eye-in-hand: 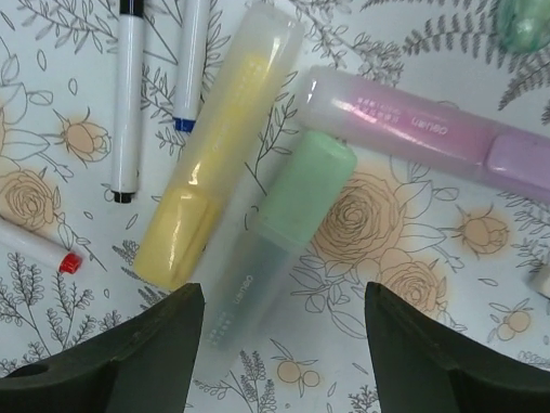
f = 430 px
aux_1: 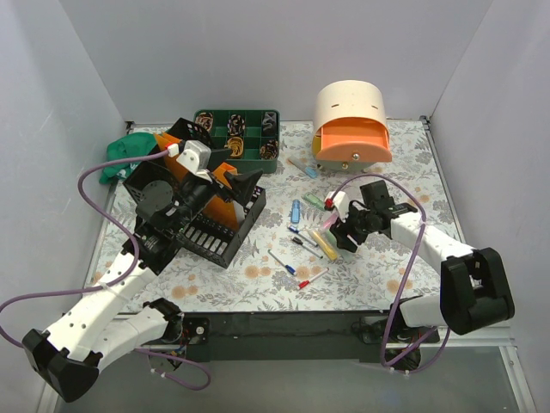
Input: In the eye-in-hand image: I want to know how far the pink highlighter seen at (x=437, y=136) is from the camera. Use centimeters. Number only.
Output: 16.2
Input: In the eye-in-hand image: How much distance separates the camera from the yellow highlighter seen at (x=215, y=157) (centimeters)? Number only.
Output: 16.4
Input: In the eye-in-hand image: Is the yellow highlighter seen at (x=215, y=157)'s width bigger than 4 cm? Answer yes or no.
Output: No
